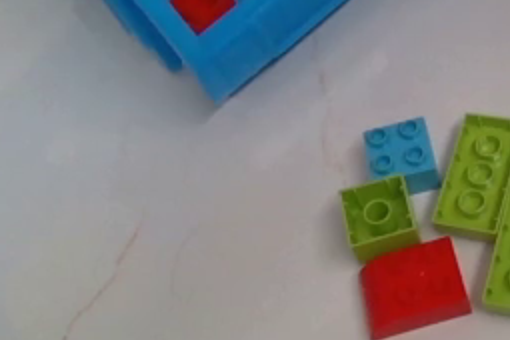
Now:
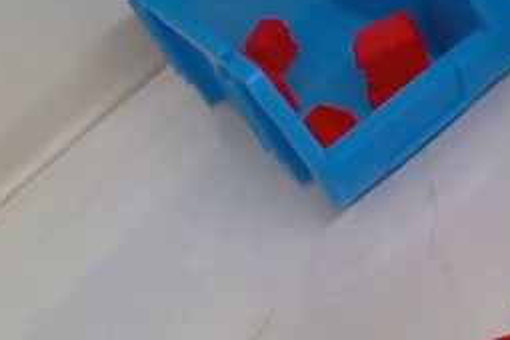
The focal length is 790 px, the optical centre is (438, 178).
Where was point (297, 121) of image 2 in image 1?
[162, 0]
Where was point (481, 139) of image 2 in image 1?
[376, 22]
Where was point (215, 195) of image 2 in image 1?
[70, 82]
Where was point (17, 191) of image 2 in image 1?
out of view
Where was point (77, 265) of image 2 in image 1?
out of view
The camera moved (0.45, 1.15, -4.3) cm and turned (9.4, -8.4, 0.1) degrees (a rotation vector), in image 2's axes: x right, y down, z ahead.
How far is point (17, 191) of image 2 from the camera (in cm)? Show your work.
Same point in image 1: out of view, so can't triangulate
Depth by eye: about 61.7 cm
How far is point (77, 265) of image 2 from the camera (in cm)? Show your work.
Same point in image 1: out of view, so can't triangulate
Depth by eye: about 53.6 cm
